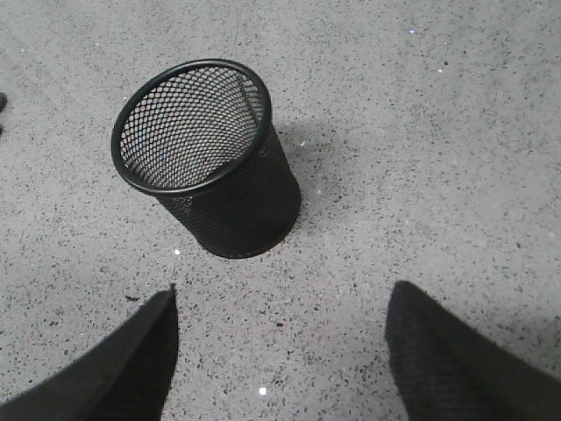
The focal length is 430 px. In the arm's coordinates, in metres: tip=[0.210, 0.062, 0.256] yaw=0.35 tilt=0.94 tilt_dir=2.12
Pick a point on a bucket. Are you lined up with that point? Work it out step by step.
Bucket: pixel (210, 162)
Spot straight below the gripper: (354, 391)
Error right in the image ~ -0.084 m
Error up in the image ~ 0.156 m
Image right, in the arm's axes = (cos(yaw), sin(yaw)) = (cos(0.35), sin(0.35)) = (0.939, 0.343)
Image up, in the arm's axes = (-sin(yaw), cos(yaw)) = (-0.343, 0.939)
Move = error right * image right + error up * image up = -0.084 * (0.939, 0.343) + 0.156 * (-0.343, 0.939) = (-0.132, 0.118) m
Target = tip + move = (0.210, 0.062) + (-0.132, 0.118) = (0.078, 0.180) m
Length of the move = sqrt((-0.132)**2 + 0.118**2) = 0.177 m
Lined up (within 0.02 m)? 0.177 >= 0.02, so no
